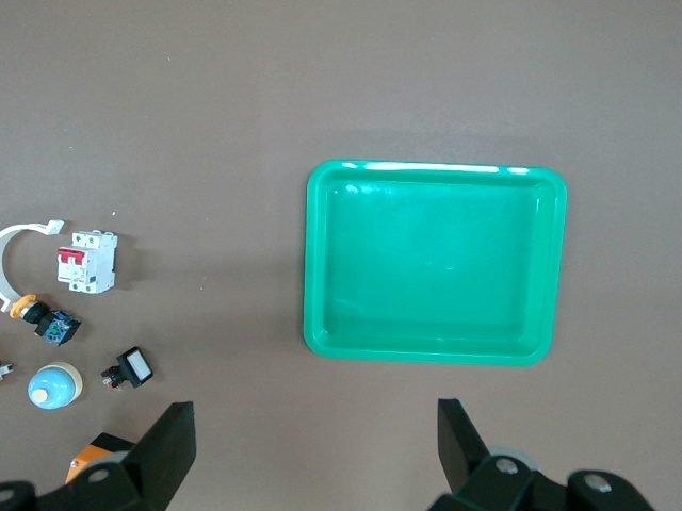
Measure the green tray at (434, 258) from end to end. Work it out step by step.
Real size ≈ 33.1 cm
Edge pixels: (306, 258), (558, 267)
Size in pixels = √((558 − 306)² + (267 − 258)²) = 252 px
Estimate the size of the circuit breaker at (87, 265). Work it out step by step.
Real size ≈ 8.0 cm
Edge pixels: (87, 232), (87, 293)
Size in pixels = 293 − 232 = 61 px
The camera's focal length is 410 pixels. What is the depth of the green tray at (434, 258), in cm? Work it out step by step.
Depth = focal length × real size / size in pixels = 410 × 33.1 / 252 = 53.9 cm
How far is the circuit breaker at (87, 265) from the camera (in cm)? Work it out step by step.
Depth = focal length × real size / size in pixels = 410 × 8.0 / 61 = 53.8 cm
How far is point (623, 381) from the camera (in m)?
0.578
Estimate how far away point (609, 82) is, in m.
0.523
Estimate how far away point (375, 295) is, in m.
0.571
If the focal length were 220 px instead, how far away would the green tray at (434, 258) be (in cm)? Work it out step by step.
Depth = focal length × real size / size in pixels = 220 × 33.1 / 252 = 28.9 cm
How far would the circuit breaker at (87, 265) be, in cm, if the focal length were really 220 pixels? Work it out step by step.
Depth = focal length × real size / size in pixels = 220 × 8.0 / 61 = 28.9 cm
